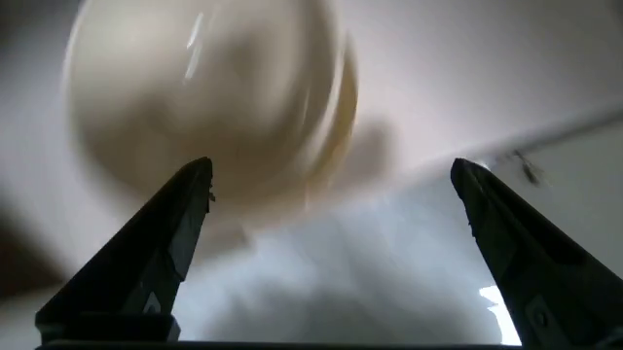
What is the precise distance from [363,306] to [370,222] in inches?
6.18

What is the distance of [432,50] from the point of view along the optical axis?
193mm

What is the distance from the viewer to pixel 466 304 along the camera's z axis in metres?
0.544

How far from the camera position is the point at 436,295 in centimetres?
55.8

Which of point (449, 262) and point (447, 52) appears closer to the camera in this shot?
point (447, 52)

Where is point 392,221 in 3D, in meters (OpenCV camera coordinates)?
(0.154, 0.087, 0.584)

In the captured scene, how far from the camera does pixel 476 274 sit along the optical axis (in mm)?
543

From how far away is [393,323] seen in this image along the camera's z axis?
574mm

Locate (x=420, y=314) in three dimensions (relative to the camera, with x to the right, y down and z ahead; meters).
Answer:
(0.197, 0.250, 0.563)

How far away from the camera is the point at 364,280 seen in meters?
0.591

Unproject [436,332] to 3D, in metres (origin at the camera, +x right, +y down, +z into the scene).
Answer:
(0.223, 0.279, 0.554)

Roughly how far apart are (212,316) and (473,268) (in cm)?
51.5

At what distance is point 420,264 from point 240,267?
0.349m

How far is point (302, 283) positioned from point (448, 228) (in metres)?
0.289

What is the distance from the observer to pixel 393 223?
584 millimetres

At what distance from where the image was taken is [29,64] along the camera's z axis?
0.253 m

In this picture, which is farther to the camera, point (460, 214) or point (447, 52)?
point (460, 214)

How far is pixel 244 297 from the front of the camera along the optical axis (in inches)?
25.52

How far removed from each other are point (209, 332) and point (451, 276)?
49.1 cm

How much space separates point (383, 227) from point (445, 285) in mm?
145
